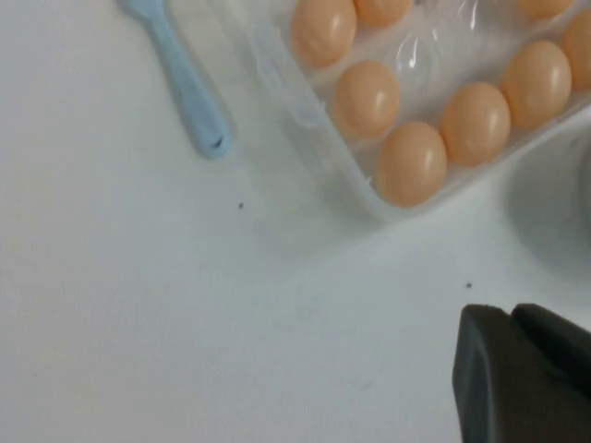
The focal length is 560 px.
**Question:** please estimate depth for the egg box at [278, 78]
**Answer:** 0.403 m.

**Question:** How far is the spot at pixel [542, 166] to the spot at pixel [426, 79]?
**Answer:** 0.100 m.

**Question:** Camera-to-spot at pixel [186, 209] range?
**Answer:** 0.400 m.

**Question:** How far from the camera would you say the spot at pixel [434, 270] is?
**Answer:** 0.386 m.

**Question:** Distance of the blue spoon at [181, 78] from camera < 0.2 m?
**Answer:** Nope.

